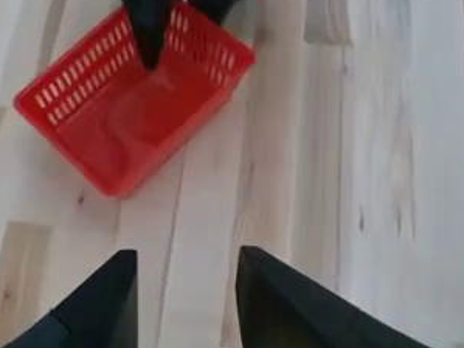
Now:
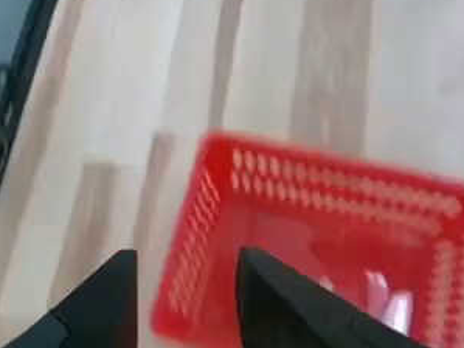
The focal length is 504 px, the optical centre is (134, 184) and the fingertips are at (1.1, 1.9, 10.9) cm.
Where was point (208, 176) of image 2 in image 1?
[30, 119]
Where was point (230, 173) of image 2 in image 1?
[47, 116]
